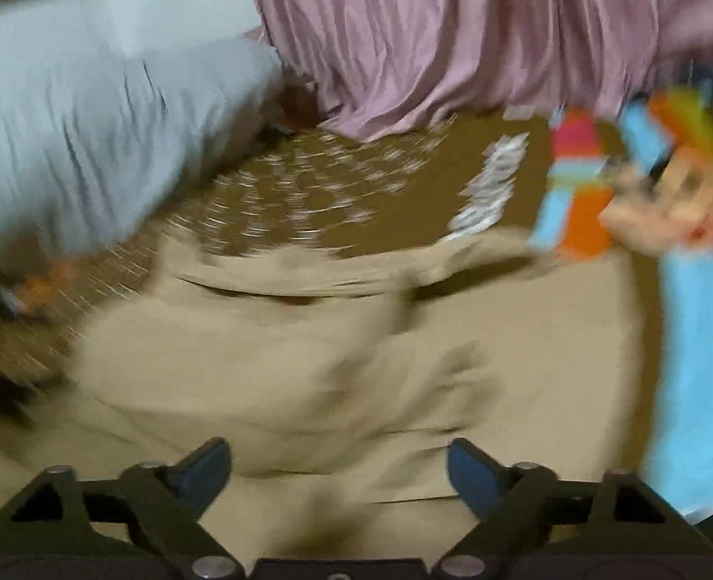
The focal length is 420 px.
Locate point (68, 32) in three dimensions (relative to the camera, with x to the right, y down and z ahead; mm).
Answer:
(-1176, -1148, 1233)

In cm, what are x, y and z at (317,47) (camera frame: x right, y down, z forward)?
(-10.9, -74.5, 114.0)

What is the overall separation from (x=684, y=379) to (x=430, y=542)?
21.6 cm

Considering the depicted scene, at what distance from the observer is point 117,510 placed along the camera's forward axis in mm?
68

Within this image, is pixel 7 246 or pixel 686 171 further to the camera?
pixel 7 246

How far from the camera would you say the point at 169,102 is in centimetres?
84.5

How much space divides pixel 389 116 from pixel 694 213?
668 millimetres

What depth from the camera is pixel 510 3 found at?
2.818ft

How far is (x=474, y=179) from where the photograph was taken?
0.60 meters

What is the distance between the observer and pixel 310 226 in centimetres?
58.2

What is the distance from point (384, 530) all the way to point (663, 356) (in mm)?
239

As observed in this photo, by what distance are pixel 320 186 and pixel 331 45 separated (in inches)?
26.53

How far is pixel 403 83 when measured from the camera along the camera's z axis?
0.92 m

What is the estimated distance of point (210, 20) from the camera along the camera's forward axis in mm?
1300

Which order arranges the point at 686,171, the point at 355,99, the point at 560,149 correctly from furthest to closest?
the point at 355,99 → the point at 560,149 → the point at 686,171

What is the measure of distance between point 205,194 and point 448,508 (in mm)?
800

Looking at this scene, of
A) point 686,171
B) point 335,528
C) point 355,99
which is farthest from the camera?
point 355,99

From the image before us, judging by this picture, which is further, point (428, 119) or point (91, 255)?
point (428, 119)

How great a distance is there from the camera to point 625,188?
49.9cm

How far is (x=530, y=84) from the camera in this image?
0.97 metres

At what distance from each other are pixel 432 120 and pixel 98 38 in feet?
5.08

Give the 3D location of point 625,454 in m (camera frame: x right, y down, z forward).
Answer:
(0.162, 0.092, 0.201)
